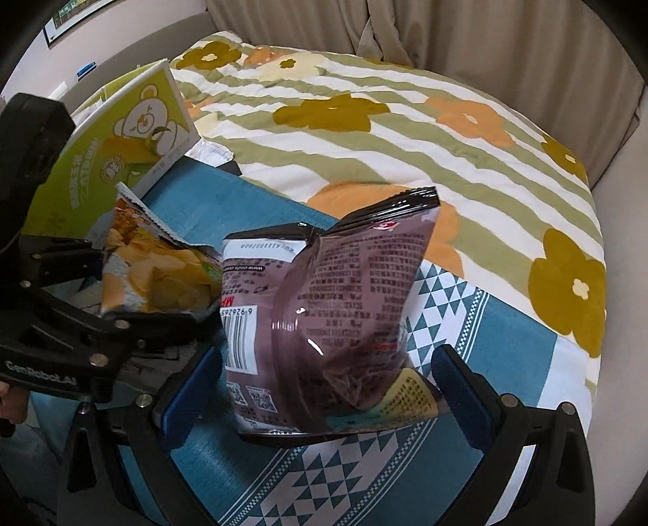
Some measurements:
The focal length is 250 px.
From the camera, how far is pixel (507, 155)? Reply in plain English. 45.0 centimetres or so.
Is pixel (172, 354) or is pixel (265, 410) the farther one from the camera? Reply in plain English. Probably pixel (172, 354).
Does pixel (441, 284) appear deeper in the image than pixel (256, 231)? yes
